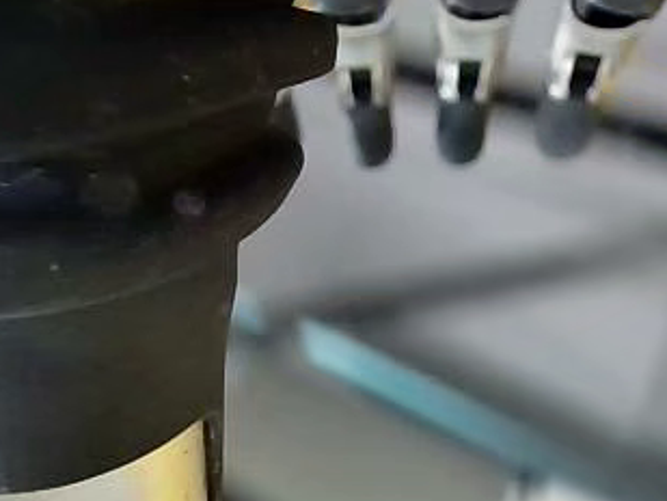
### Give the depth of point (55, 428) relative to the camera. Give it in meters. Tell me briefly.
Roughly 0.078 m from the viewpoint.

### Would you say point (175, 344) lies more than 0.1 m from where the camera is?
no

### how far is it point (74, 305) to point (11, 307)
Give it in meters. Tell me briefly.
Best guess: 0.005 m.

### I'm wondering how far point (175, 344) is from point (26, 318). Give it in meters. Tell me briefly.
0.016 m or so.

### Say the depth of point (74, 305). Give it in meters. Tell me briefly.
Around 0.068 m.

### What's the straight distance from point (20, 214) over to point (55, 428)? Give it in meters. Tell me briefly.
Just about 0.027 m.

